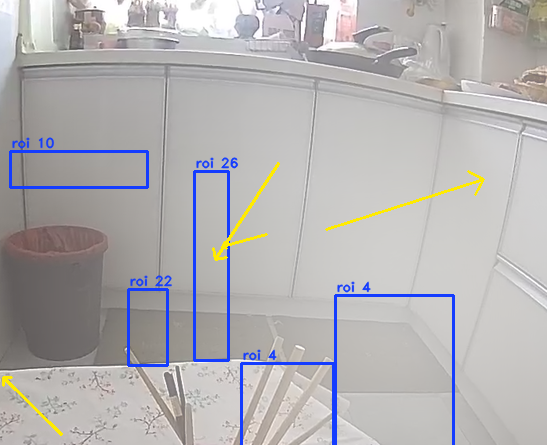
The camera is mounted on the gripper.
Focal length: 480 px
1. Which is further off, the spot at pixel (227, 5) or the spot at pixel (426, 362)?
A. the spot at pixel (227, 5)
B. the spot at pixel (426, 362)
A
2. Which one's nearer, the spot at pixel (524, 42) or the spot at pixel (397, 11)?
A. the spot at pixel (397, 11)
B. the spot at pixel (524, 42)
B
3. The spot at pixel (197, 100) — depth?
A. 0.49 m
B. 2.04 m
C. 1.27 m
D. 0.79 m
C
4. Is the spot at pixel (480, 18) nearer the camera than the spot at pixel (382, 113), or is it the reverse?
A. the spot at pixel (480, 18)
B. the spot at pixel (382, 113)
B
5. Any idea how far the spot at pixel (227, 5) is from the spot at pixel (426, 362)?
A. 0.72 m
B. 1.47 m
B
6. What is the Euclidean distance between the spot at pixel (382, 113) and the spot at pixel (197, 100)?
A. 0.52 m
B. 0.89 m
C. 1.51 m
A
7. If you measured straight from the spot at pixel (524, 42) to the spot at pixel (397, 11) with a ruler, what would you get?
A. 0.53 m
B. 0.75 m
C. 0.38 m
A
